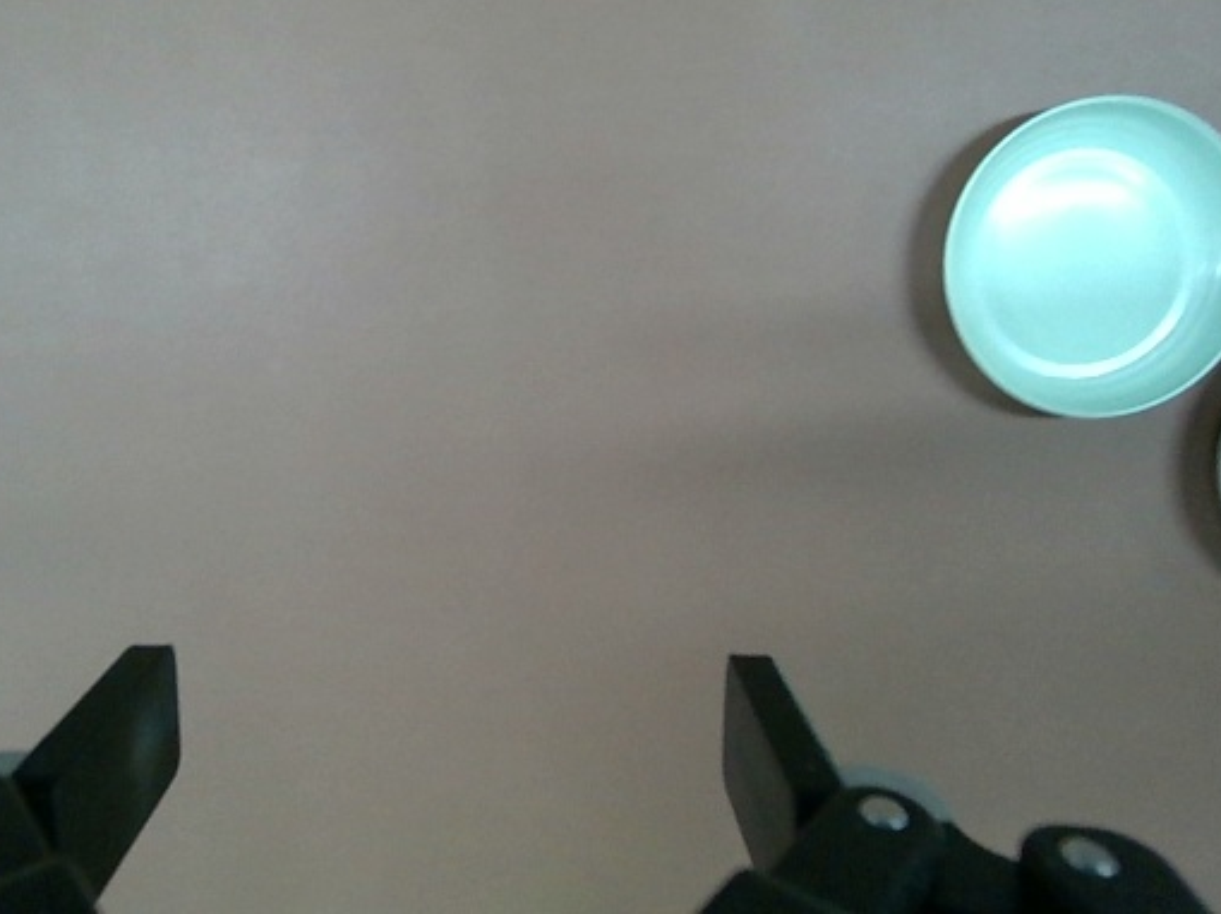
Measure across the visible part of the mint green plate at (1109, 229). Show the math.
Physical size ≈ 19.9 cm
Edges: (1104, 97), (1104, 416)
Apparent size = 416 - 97 = 319 px
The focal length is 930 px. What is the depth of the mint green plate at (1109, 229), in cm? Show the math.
Depth = focal length * physical size / apparent size = 930 * 19.9 / 319 = 58.0 cm
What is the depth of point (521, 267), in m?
0.60
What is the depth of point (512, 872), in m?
0.64
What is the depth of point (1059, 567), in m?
0.62
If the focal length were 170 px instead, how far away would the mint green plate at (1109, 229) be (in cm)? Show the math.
Depth = focal length * physical size / apparent size = 170 * 19.9 / 319 = 10.6 cm
